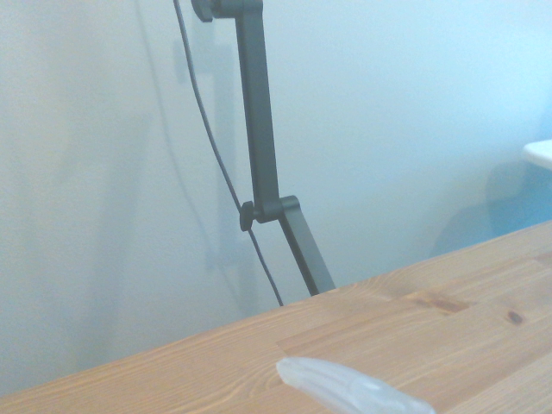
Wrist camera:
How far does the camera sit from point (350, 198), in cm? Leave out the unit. 92.8
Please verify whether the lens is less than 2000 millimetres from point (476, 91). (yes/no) Yes
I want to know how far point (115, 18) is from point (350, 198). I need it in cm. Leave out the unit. 49.3
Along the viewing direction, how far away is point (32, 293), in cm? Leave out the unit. 68.3
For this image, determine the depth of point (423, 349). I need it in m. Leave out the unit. 0.452
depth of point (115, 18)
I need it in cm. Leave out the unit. 61.4
